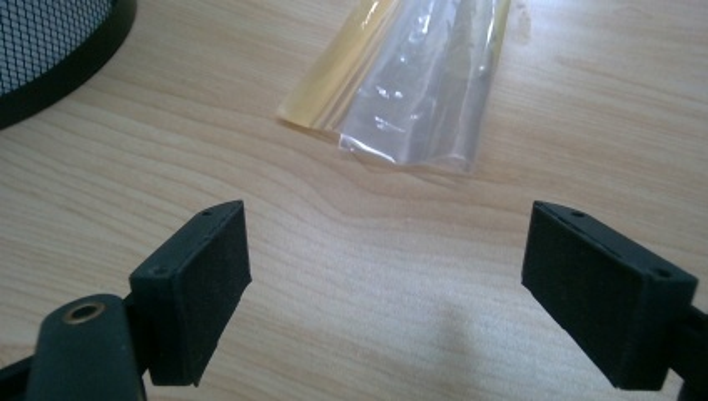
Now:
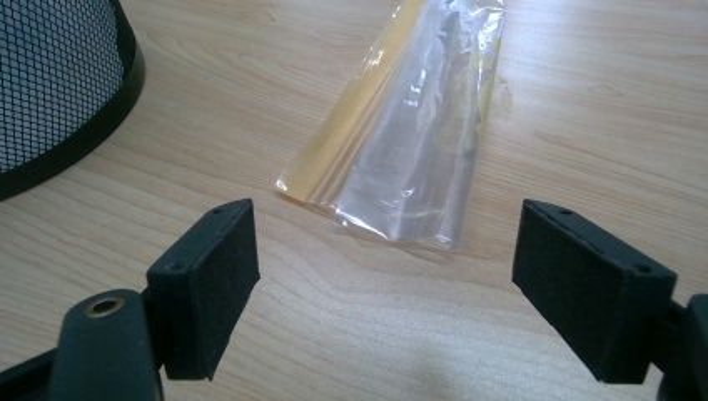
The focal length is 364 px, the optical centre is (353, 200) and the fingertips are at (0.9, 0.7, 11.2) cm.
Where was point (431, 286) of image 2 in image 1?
[444, 209]
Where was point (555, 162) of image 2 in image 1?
[576, 87]
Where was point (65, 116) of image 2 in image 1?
[50, 45]
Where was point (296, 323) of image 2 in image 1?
[302, 247]
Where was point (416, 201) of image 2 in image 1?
[426, 125]
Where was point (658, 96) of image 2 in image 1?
[691, 17]
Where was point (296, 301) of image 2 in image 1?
[301, 226]
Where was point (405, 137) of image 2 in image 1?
[414, 63]
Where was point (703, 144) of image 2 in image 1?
out of view
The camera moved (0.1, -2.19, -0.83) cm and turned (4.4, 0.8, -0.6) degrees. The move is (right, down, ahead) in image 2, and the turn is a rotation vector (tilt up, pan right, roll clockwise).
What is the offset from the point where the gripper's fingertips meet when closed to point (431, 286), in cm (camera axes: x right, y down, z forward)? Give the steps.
In image 1: (444, 209)
Lens distortion: small
Corrected for the turn = (444, 209) rotated by (-4.4, -0.8, 0.6) degrees = (439, 238)
Parallax in y = 238 - 286 = -48 px
Pixels from centre = 238 - 200 = 38 px
Depth = (focal length * move down - pixels from centre * move ahead) / parallax = (364 * (-2.19) - 38 * (-0.83)) / (-48) = (-797.16 - (-31.54)) / (-48) = -765.62 / (-48) = 16.0 cm
Right of the camera = (x - centre x) * depth / focal length = (431 - 353) * 16.0 / 364 = 3.4 cm
Down from the camera = (y - centre y) * depth / focal length = (286 - 200) * 16.0 / 364 = 3.8 cm
From the fingertips = (right, down, depth) - fingertips = (3.4, 3.8, 16.0) - (0.9, 0.7, 11.2) = (2.5, 3.1, 4.8) cm
Is that point where the fingertips would close? no
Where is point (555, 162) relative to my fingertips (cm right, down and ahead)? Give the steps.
In image 1: (576, 87)
Lens distortion: small
Corrected for the turn = (576, 87) rotated by (-4.4, -0.8, 0.6) degrees = (566, 120)
Parallax in y = 120 - 162 = -42 px
Pixels from centre = 120 - 200 = -80 px
Depth = (focal length * move down - pixels from centre * move ahead) / parallax = (364 * (-2.19) - (-80) * (-0.83)) / (-42) = (-797.16 - 66.4) / (-42) = -863.56 / (-42) = 20.6 cm
Right of the camera = (x - centre x) * depth / focal length = (555 - 353) * 20.6 / 364 = 11.4 cm
Down from the camera = (y - centre y) * depth / focal length = (162 - 200) * 20.6 / 364 = -2.2 cm
From the fingertips = (right, down, depth) - fingertips = (11.4, -2.2, 20.6) - (0.9, 0.7, 11.2) = (10.5, -2.9, 9.4) cm
Is that point where the fingertips would close? no
